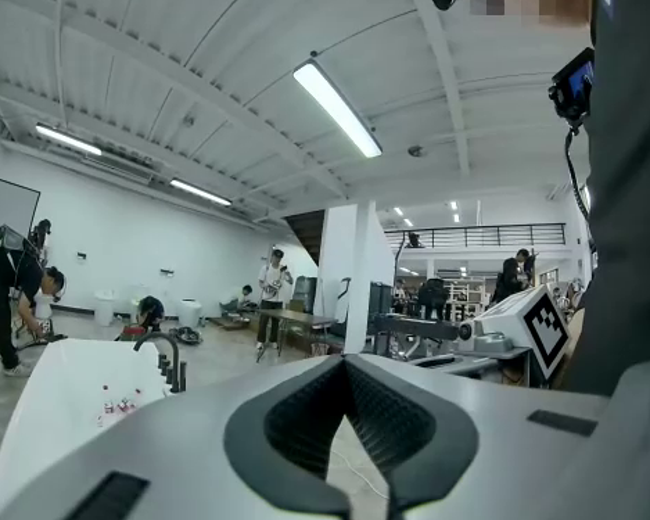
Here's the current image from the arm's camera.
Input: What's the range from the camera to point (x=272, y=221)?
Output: Looks like 562.0 centimetres.
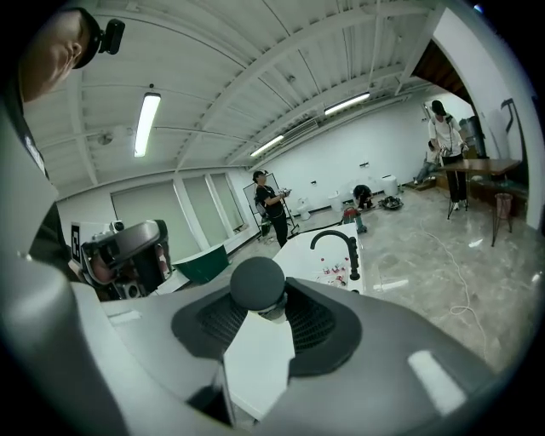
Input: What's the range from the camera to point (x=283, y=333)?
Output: Looks like 54.4 centimetres.
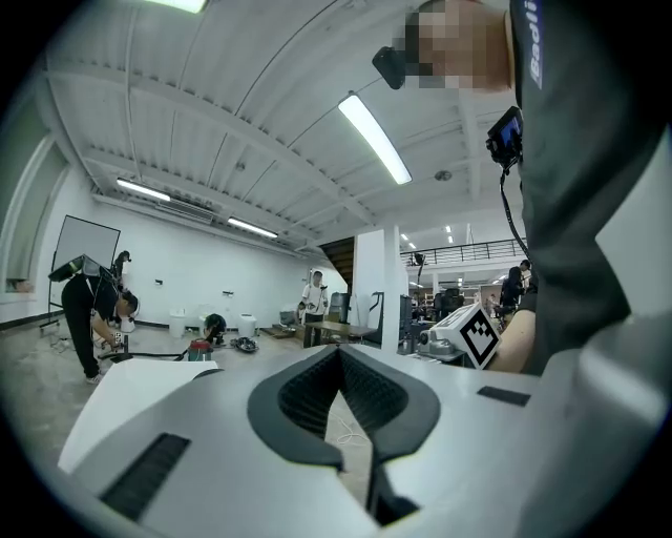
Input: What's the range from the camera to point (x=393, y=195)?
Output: Looks like 251.4 centimetres.
